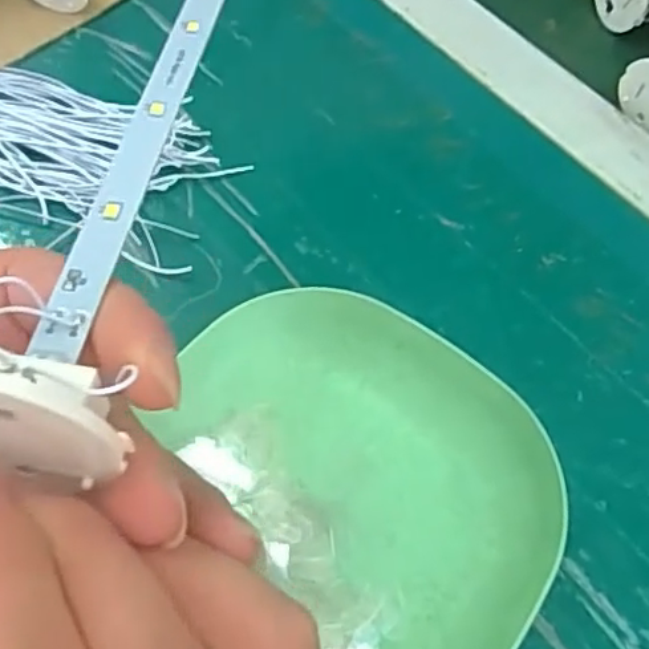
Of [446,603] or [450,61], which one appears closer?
[446,603]

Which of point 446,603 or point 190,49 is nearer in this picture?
point 190,49

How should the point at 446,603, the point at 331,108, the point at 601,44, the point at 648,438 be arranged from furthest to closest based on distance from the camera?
the point at 601,44
the point at 331,108
the point at 648,438
the point at 446,603

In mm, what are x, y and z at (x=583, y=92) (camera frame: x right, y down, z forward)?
(126, -113, 372)

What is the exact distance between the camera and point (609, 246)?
1.092ft

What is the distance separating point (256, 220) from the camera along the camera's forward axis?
0.34 metres

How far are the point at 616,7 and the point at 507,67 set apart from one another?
0.08 m

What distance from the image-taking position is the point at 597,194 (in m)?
0.35

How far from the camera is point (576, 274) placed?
325 millimetres

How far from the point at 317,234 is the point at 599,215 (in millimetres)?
125

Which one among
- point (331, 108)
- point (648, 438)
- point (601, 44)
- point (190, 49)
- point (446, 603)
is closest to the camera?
point (190, 49)

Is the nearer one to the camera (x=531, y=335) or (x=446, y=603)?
(x=446, y=603)

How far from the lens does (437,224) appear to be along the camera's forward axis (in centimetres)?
33.6

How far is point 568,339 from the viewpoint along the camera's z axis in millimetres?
312

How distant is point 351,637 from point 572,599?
7.7 centimetres

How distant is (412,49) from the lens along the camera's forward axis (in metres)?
0.39

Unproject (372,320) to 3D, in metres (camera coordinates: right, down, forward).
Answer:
(0.018, -0.002, 0.289)

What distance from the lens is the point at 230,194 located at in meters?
0.34

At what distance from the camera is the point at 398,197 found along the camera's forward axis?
34.4cm

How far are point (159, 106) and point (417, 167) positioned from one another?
0.617ft

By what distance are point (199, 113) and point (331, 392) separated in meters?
0.15

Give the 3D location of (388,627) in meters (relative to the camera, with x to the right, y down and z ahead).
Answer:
(0.021, 0.099, 0.260)

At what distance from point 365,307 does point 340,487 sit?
66mm
